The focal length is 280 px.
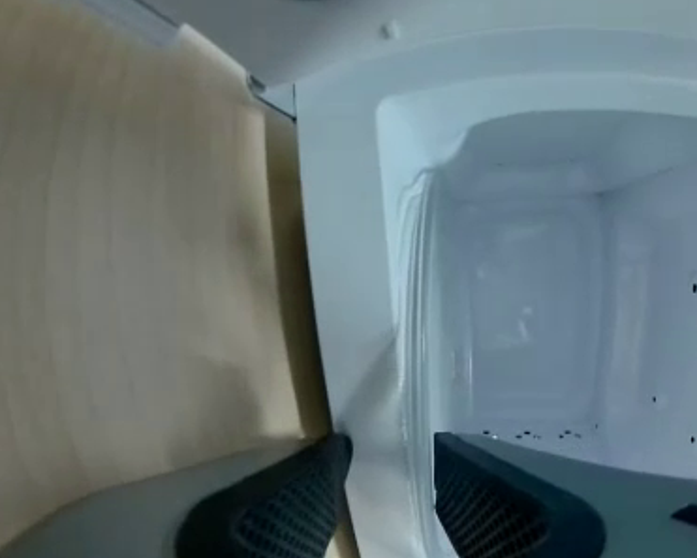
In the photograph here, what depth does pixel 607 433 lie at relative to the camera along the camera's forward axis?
0.691ft

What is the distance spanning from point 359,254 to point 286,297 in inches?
1.54

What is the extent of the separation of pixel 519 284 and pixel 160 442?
1.091 ft

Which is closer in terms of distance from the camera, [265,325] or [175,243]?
[175,243]

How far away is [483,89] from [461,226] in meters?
0.24

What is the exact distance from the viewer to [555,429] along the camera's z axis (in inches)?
10.16

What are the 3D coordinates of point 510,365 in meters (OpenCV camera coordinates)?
(0.193, 0.104, 0.296)

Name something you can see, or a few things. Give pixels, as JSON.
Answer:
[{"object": "single turntable plate", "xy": [419, 310]}]

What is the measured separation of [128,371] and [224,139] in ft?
0.23

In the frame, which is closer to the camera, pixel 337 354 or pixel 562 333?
pixel 337 354

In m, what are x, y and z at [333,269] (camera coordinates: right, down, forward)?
(-0.005, -0.003, 0.089)

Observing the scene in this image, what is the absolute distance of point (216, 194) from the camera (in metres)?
0.08

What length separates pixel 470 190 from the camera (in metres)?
0.26

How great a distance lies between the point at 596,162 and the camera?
0.567 ft

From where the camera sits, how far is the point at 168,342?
0.07m

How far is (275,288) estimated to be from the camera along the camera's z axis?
0.344 ft

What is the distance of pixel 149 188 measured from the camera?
0.06m
